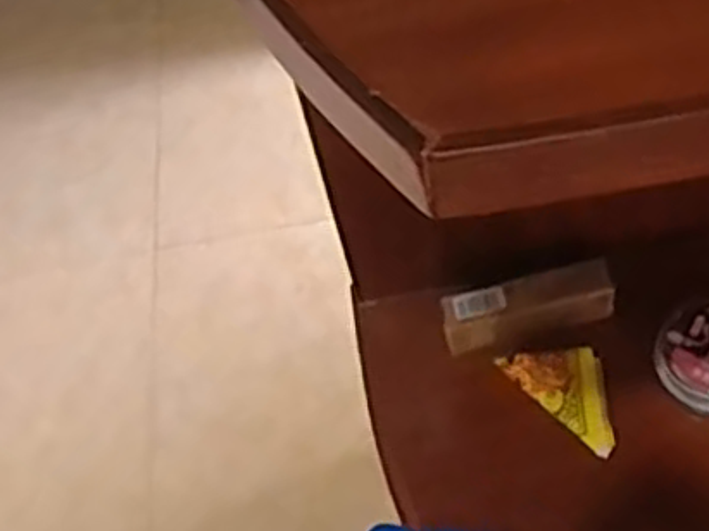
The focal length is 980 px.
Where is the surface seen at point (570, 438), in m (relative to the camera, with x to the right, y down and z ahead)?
(0.129, 0.103, 0.579)

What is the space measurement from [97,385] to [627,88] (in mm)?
1574

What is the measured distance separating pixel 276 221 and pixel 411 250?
120.5 cm

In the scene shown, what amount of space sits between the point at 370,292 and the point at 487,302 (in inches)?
3.13

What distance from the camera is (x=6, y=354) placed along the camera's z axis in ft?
5.662

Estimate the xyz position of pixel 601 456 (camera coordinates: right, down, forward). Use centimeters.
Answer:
(14.4, 11.1, 56.8)

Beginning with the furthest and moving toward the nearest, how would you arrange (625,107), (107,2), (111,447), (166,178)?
1. (107,2)
2. (166,178)
3. (111,447)
4. (625,107)

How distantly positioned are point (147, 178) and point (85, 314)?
0.307 meters

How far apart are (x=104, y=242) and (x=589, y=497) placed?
4.846 feet

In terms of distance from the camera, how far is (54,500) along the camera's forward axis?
166.8 centimetres

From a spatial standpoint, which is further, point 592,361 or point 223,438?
point 223,438

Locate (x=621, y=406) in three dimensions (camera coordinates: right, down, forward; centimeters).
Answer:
(16.2, 8.5, 58.4)

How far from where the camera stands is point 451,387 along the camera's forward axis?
617 mm

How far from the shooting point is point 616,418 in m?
0.580

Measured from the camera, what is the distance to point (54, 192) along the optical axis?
188.1cm

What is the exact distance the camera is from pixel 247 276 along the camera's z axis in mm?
1757

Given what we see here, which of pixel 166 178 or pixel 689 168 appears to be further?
pixel 166 178

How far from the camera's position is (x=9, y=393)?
1689 mm

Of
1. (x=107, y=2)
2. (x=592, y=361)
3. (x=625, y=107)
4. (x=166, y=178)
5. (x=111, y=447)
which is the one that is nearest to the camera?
(x=625, y=107)

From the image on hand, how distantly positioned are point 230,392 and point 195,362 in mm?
74

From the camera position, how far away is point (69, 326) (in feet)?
5.658

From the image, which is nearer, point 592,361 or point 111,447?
point 592,361

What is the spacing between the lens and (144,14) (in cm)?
207.3
